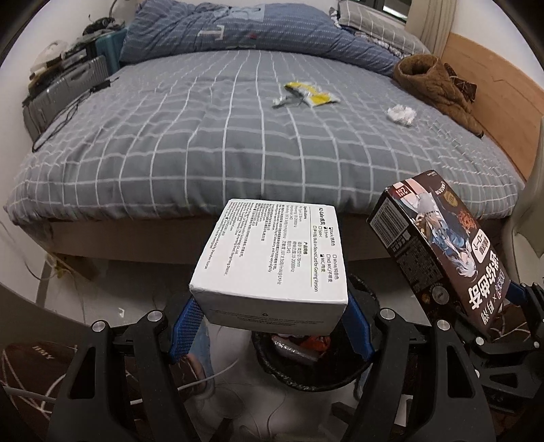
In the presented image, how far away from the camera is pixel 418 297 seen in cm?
13.2

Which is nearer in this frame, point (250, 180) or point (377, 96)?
point (250, 180)

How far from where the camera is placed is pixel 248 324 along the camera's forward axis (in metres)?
0.098

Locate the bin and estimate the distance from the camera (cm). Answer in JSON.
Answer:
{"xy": [306, 377], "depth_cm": 34.4}

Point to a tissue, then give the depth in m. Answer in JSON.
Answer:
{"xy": [401, 114], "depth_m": 0.354}

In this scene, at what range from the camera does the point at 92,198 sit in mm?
222

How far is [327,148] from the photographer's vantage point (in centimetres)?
25.9

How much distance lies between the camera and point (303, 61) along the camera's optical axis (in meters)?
0.673

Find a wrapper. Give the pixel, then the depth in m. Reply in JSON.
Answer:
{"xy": [312, 97], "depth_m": 0.351}

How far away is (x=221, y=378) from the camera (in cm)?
49.2

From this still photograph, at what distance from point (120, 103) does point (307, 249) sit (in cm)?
49.6

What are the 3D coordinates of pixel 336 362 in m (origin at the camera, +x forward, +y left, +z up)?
(0.412, -0.163, -0.340)

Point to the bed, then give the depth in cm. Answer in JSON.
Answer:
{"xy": [203, 135], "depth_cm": 24.6}

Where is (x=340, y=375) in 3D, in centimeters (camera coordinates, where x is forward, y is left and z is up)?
(33.5, -14.6, -31.8)

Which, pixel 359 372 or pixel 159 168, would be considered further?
pixel 359 372

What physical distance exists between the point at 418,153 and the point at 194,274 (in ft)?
1.244

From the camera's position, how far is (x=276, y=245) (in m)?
0.099

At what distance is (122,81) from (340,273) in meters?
0.879

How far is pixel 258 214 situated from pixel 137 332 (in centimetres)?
8.5

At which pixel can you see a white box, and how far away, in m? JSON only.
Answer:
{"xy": [272, 272], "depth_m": 0.089}

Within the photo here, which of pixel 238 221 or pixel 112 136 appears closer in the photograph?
pixel 238 221

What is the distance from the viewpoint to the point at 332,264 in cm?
9.1
